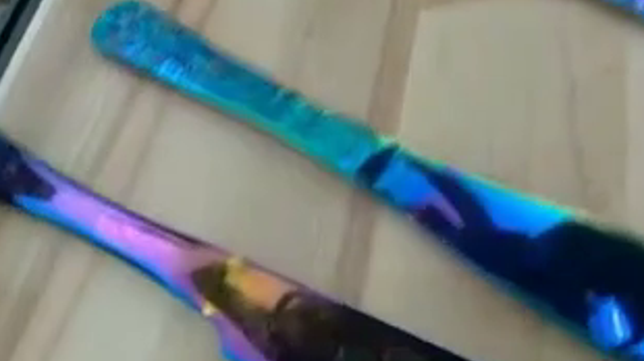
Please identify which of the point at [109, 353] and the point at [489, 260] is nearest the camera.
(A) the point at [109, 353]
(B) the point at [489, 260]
(B)
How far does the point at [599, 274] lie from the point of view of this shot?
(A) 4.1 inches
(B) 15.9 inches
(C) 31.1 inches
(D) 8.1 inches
(A)
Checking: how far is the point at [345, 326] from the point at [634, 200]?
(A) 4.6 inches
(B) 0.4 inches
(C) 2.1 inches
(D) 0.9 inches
(C)
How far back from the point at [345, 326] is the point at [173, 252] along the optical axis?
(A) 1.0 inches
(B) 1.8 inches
(A)
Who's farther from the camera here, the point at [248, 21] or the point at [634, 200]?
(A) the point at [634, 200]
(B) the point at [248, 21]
(B)
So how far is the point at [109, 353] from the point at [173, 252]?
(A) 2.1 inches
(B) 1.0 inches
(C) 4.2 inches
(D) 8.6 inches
(B)
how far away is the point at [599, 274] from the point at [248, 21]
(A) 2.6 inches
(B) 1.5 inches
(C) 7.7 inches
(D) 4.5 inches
(D)
